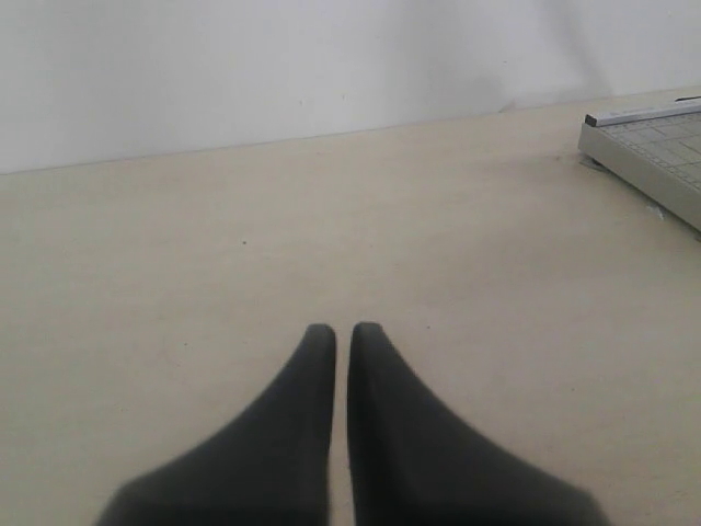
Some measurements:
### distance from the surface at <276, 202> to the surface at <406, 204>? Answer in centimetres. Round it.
Straight line: 13 centimetres.

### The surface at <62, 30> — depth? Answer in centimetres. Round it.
Looks like 55 centimetres.

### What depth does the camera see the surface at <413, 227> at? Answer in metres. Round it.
The camera is 0.49 metres from the surface at <413, 227>.

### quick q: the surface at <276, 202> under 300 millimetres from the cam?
No

